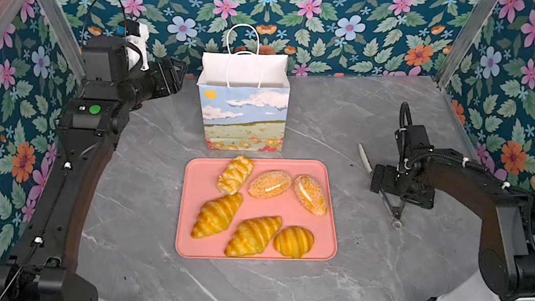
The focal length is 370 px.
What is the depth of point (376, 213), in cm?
93.8
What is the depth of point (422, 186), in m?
0.763
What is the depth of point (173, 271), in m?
0.861
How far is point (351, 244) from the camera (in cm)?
89.3
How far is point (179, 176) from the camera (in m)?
1.005
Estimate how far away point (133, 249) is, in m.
0.898
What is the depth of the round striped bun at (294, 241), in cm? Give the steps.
Endpoints: (276, 232), (311, 250)
Actual span: about 8.9 cm
Span in the image = sqrt((311 - 276)^2 + (250 - 232)^2) = 39 px
Depth = focal length * actual span / span in the image = 370 * 8.9 / 39 = 84.4 cm
